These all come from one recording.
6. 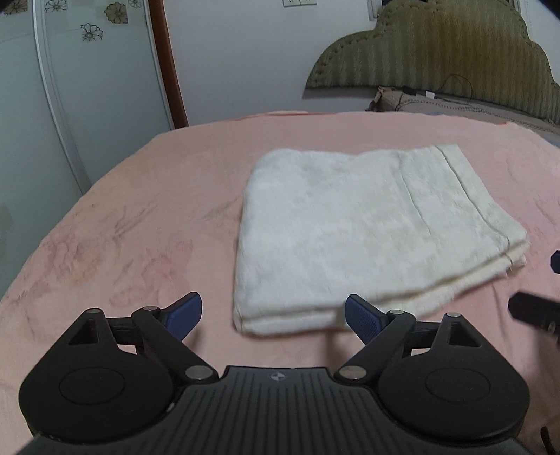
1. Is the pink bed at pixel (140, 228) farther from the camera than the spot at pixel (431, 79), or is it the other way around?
spot at pixel (431, 79)
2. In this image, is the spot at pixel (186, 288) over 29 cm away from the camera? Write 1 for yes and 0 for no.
0
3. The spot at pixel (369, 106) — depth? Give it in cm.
117.7
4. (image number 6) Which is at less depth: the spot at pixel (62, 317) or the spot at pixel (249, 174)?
spot at pixel (62, 317)
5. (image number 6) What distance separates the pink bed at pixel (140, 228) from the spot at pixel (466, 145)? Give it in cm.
58.9
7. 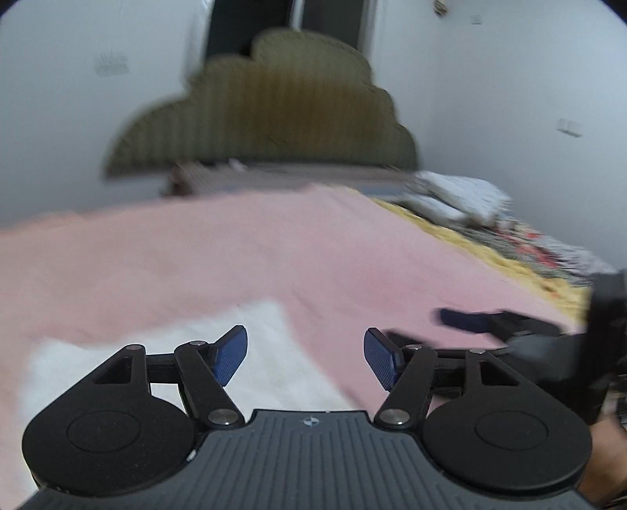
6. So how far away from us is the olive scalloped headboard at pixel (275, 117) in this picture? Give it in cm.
139.1
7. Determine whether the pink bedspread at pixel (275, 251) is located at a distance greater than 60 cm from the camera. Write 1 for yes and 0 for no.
0
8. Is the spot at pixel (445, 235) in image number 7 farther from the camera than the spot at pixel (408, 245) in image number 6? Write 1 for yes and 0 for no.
1
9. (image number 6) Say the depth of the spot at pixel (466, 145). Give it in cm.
41.0
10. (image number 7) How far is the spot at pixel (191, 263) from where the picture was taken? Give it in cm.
39.1
